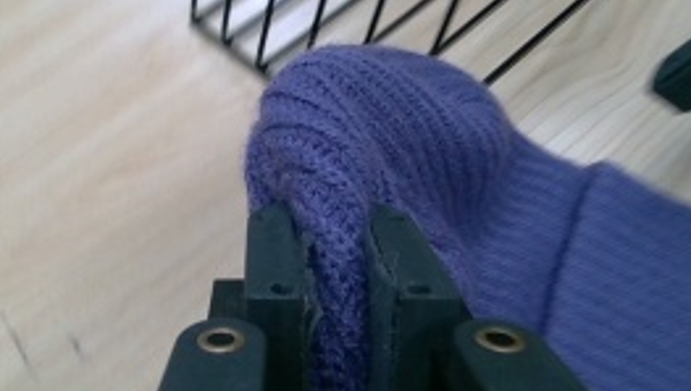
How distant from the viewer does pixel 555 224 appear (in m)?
0.216

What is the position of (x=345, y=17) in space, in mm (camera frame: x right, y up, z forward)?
(-1, 101, 332)

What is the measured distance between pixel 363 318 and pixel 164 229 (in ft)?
0.623

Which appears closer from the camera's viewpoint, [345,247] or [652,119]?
[345,247]

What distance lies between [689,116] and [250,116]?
20.5 cm

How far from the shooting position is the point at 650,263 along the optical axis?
215 mm

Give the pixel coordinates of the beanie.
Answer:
(445, 150)

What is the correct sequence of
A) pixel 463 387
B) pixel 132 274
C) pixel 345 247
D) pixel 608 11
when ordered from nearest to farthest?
1. pixel 463 387
2. pixel 345 247
3. pixel 132 274
4. pixel 608 11

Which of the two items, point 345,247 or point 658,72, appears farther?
point 658,72

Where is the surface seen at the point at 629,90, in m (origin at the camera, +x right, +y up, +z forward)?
(0.133, 0.050, 0.294)

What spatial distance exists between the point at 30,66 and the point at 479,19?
26.1 cm

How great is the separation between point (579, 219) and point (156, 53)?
0.785 feet

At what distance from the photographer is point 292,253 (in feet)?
0.292

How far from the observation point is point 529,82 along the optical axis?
0.984ft

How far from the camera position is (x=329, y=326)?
0.297 feet

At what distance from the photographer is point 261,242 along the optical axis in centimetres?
9.1

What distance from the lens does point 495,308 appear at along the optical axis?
196mm

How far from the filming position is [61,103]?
0.307 meters
